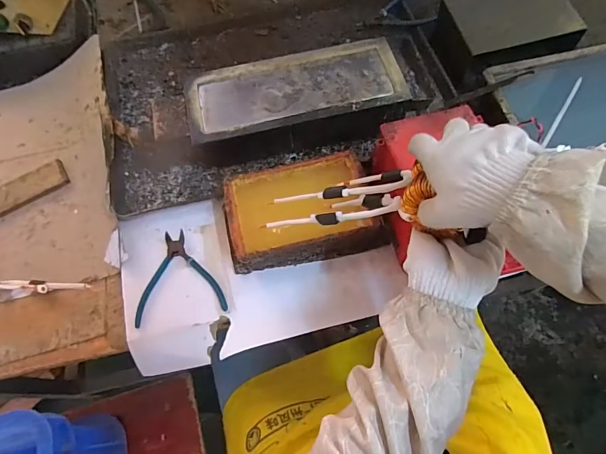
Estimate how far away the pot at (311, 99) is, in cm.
64.9
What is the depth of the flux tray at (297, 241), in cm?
56.6
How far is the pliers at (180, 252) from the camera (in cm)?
56.6
